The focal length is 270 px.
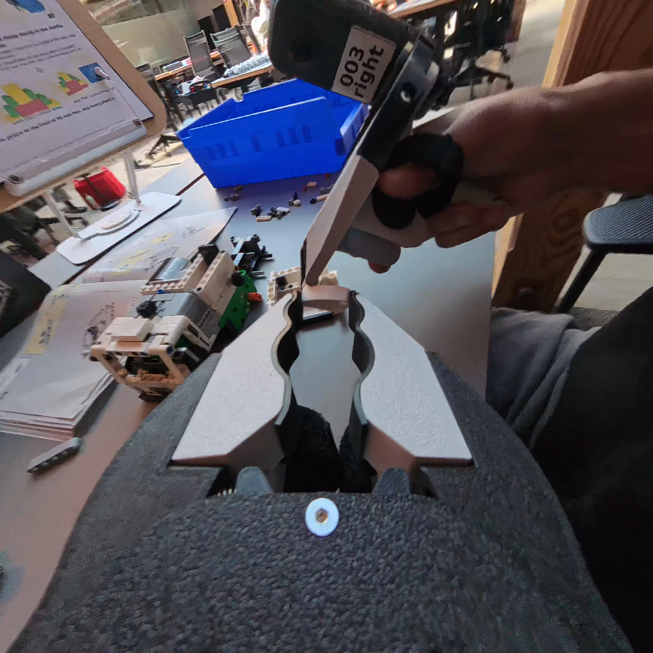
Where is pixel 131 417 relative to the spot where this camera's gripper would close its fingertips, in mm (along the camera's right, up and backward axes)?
(-167, -92, -82)

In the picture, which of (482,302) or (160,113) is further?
(160,113)

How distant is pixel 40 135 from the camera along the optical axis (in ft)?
1.263

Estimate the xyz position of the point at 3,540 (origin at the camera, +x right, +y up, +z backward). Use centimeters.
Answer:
(-22.8, -15.1, -19.3)

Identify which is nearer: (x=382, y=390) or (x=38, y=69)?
(x=382, y=390)

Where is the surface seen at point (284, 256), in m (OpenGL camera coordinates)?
(-0.052, 0.086, -0.337)

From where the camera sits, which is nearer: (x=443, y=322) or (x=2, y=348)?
(x=443, y=322)

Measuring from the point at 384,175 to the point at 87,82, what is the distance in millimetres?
570

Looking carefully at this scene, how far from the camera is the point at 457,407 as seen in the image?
76 mm

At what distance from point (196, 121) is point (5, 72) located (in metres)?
0.239

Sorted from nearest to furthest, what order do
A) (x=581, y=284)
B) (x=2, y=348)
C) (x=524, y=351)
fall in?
(x=524, y=351)
(x=2, y=348)
(x=581, y=284)

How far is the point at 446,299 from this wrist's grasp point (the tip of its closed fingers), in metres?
0.131

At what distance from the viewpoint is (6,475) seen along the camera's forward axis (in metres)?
0.229

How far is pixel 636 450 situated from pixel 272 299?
252 millimetres

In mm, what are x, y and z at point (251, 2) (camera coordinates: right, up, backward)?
(-926, 3984, -3369)

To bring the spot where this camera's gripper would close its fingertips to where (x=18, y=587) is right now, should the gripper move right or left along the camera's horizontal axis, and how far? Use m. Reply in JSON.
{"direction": "left", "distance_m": 0.193}

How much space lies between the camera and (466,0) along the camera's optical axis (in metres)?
1.945

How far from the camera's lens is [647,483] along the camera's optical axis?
136mm

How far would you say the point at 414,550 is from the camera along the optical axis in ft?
0.150

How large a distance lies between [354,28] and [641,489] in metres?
0.296

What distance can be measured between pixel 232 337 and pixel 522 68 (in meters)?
4.341

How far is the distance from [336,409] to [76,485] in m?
0.206

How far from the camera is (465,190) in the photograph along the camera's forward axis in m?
0.173

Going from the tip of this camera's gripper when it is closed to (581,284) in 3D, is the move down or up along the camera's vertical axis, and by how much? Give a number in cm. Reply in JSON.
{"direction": "up", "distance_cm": 8.4}

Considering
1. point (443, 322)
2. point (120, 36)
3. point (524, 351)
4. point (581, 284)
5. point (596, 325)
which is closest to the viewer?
point (443, 322)

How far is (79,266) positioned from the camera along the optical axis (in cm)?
46.8

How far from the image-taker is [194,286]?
242 millimetres
